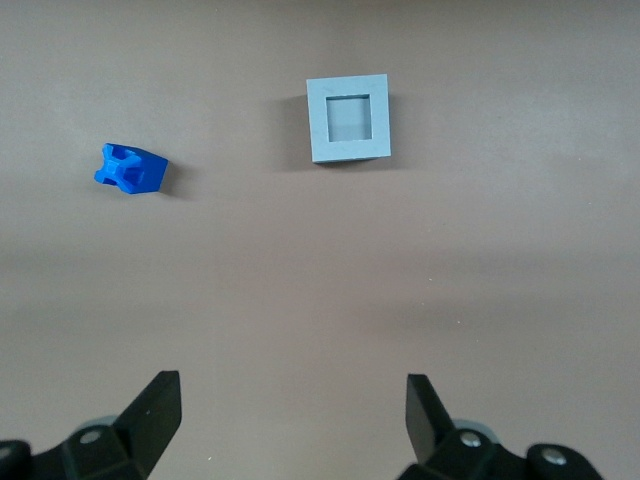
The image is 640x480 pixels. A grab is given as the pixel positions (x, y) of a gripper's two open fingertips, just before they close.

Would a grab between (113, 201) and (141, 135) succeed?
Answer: Yes

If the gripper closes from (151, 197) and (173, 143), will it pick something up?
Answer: No

